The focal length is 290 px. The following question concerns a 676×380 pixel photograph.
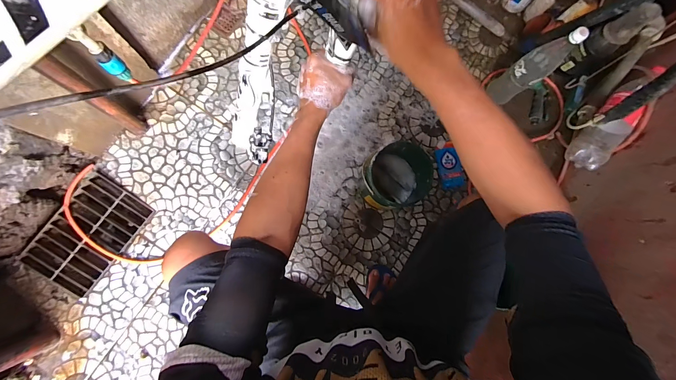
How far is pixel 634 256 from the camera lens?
0.578 metres

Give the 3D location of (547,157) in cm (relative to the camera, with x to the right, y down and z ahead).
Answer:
(71.6, -11.2, 99.1)

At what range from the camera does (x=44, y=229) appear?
30.82 inches

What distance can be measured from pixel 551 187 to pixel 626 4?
2.027ft

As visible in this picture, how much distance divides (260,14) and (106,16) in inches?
21.56

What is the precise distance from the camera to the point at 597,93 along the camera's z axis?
822 mm

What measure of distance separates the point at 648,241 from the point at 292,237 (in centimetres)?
69.5

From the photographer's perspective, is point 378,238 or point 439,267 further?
point 378,238

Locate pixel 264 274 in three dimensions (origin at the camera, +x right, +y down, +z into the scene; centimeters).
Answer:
(-8.8, 10.1, 34.9)

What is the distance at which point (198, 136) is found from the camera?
87.8 cm

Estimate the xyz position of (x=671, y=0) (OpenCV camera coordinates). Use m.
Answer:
(0.931, -0.529, 0.810)

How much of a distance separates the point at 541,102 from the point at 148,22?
120.6 cm

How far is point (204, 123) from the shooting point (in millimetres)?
884

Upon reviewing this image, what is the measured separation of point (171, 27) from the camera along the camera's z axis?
2.769 feet

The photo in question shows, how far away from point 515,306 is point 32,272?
1098 millimetres

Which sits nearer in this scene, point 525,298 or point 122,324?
point 525,298

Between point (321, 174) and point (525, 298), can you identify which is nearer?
point (525, 298)

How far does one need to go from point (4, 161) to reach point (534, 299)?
0.951 meters

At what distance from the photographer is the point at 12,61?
5.49 inches

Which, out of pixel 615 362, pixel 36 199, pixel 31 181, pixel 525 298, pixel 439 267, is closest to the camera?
pixel 615 362

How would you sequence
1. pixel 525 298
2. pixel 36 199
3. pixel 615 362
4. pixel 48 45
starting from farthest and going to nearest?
pixel 36 199, pixel 525 298, pixel 615 362, pixel 48 45

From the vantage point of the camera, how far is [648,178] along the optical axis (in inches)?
25.24

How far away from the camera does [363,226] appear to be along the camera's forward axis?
0.894 m
